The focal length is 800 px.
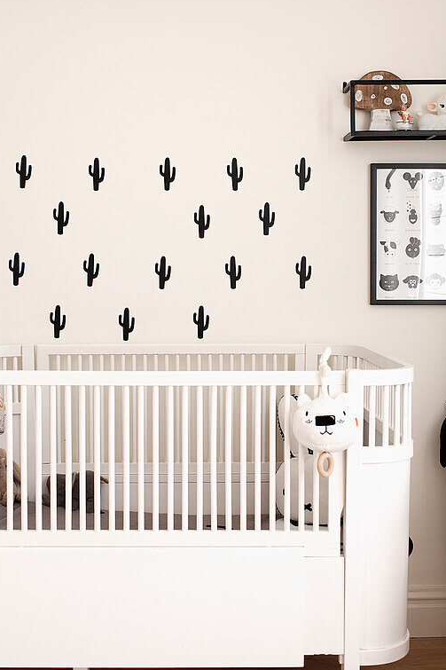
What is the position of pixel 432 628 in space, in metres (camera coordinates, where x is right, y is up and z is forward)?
(0.65, -0.91, 2.56)

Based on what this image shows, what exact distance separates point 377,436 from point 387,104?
1.05 m

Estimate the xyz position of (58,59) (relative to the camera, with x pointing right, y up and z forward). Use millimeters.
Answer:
(-512, 862, 2451)

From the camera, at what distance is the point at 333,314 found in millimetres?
2554

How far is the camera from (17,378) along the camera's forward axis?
168cm

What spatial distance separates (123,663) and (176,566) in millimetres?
240

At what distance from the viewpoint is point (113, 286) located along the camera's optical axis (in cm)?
252

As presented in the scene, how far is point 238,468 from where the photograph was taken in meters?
2.52

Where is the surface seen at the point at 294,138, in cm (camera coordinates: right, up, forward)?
(23, 62, 250)

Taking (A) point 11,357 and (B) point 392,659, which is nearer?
(B) point 392,659

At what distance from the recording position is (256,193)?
2.52m

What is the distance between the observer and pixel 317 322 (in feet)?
8.38

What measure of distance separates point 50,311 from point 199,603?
3.69 feet

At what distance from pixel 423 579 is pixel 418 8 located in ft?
5.90

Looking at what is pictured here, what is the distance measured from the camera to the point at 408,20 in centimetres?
249

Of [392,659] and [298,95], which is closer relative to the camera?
[392,659]

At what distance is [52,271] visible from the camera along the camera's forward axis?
8.22 ft

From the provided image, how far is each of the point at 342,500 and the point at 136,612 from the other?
50cm

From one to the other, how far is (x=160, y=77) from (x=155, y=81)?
18 mm

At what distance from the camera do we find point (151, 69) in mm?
2467
